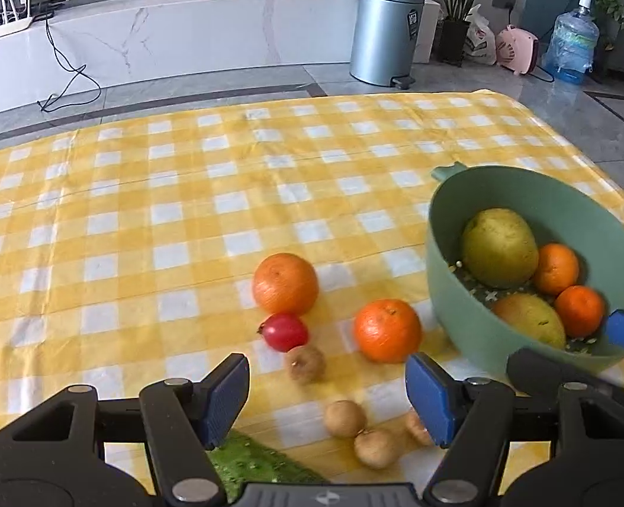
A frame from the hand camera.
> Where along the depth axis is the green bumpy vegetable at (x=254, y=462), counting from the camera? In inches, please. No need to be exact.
About 8 inches.
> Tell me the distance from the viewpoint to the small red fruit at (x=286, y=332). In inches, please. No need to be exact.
I'd estimate 11 inches.
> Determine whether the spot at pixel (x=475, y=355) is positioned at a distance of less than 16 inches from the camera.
Yes.
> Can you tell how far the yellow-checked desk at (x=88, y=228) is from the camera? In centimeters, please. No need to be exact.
Roughly 38 centimeters.
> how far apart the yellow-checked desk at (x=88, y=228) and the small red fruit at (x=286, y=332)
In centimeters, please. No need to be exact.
About 22 centimeters apart.
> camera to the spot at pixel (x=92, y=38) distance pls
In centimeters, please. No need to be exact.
Roughly 135 centimeters.
